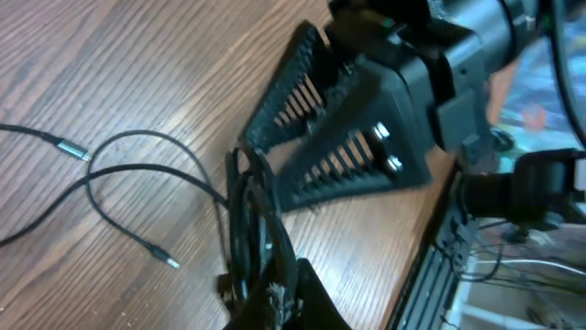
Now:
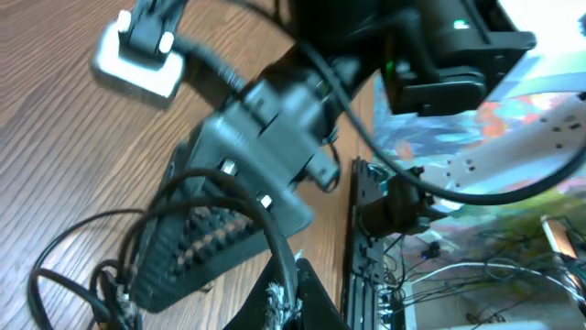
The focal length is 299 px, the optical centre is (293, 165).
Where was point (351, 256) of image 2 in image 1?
[437, 226]
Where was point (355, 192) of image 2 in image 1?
[464, 156]
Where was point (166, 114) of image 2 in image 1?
[274, 16]
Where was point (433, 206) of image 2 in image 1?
[579, 205]
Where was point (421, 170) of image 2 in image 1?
[582, 155]
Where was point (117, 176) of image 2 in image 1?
[214, 78]
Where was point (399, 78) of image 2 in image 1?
moved
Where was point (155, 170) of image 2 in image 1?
[252, 79]
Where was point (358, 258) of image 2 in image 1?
[445, 232]
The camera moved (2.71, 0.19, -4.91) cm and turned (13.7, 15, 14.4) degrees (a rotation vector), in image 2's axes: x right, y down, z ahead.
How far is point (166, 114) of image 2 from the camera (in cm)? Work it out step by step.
Match in image 1: (274, 16)
Lens distortion: small
Without the rotation = (274, 16) rotated by (-13.7, -15, -14.4) degrees = (170, 109)
Shift in y = 109 − 114 = -5 px, too small to triangulate
Depth ≈ 43.4 cm
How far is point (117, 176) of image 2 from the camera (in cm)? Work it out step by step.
Match in image 1: (214, 78)
Lens distortion: small
Without the rotation = (214, 78) rotated by (-13.7, -15, -14.4) degrees = (114, 180)
Shift in y = 180 − 176 = 4 px, too small to triangulate
Depth ≈ 35.7 cm
